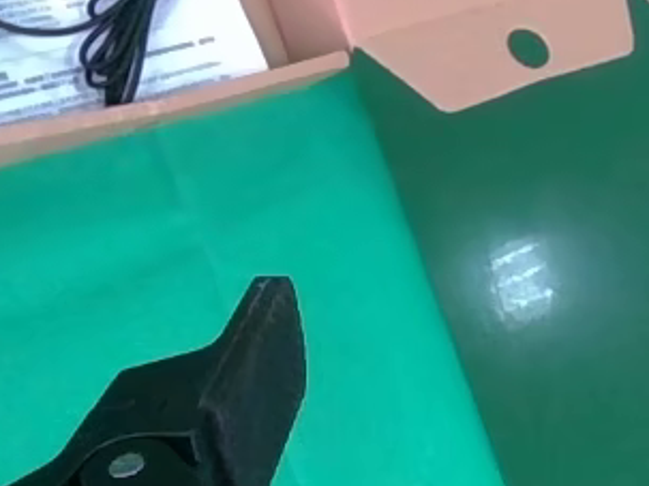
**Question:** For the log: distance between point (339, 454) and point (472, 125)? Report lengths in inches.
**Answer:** Roughly 7.6 inches.

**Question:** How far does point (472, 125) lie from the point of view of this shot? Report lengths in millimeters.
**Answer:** Roughly 521 millimeters.

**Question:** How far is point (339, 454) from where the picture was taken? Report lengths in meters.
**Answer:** Roughly 0.461 meters.

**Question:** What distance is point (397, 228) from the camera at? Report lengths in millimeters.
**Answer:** Roughly 494 millimeters.

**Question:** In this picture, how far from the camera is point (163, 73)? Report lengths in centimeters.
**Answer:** Roughly 44.2 centimeters.

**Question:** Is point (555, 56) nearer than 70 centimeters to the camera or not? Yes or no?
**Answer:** Yes.

